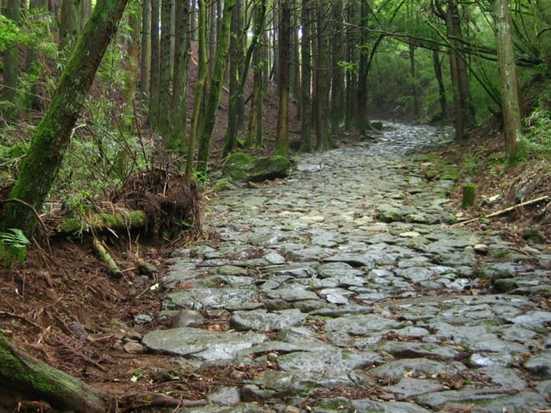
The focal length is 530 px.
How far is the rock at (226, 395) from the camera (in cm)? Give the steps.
Edge pixels: (207, 396), (240, 396)
True span ~ 19.0 cm
Span in the image = 240 - 207 = 33 px
Depth = focal length * true span / span in the image = 530 * 19.0 / 33 = 305.2 cm
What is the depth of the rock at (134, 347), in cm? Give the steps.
Edge pixels: (122, 346), (144, 348)
True span ~ 16.6 cm
Span in the image = sqrt((144 - 122)**2 + (348 - 346)**2) = 22 px
Depth = focal length * true span / span in the image = 530 * 16.6 / 22 = 399.9 cm
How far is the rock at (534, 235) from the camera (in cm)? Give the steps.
Edge pixels: (522, 232), (546, 240)
True span ~ 33.6 cm
Span in the image = sqrt((546 - 522)**2 + (240 - 232)**2) = 25 px
Depth = focal length * true span / span in the image = 530 * 33.6 / 25 = 712.3 cm
